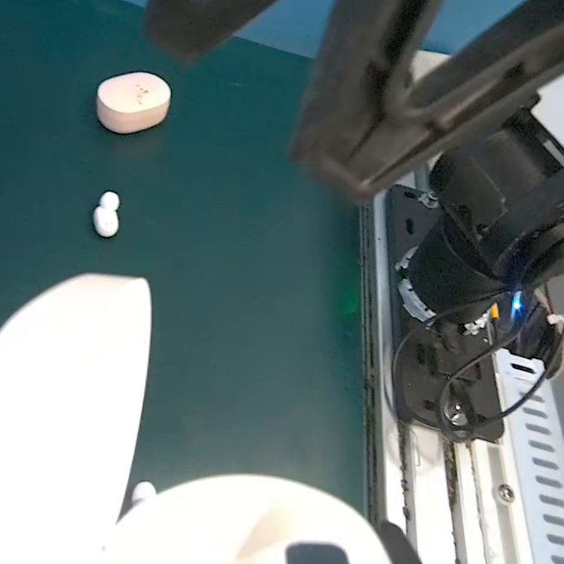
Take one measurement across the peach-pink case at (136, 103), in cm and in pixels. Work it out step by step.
True size ≈ 5.5 cm
Edge pixels: (96, 103), (169, 103)
Apparent size = 169 − 96 = 73 px
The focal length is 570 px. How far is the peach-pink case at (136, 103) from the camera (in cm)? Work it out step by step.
Distance from the camera = focal length × true size / apparent size = 570 × 5.5 / 73 = 42.9 cm
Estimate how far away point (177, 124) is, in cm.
47.7
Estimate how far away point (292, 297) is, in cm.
40.0
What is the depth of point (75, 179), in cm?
41.4
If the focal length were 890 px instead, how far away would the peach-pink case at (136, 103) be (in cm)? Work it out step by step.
Distance from the camera = focal length × true size / apparent size = 890 × 5.5 / 73 = 67.1 cm
